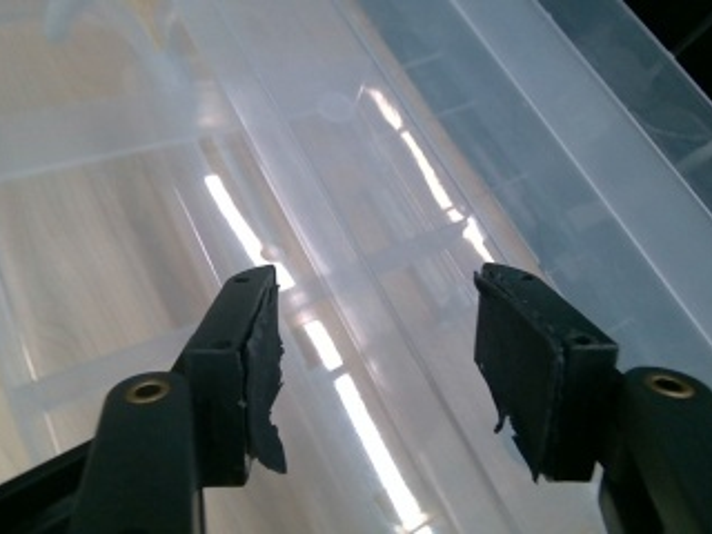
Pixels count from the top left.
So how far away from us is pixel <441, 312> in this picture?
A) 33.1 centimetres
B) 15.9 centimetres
A
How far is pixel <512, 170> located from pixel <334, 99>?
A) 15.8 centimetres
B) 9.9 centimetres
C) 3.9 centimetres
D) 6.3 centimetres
A
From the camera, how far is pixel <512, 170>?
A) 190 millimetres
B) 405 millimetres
B
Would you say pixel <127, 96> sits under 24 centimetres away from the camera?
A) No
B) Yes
A
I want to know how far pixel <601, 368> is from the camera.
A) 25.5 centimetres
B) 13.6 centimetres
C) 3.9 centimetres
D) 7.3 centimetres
D
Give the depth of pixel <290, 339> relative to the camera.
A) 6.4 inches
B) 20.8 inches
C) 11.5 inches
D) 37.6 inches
C
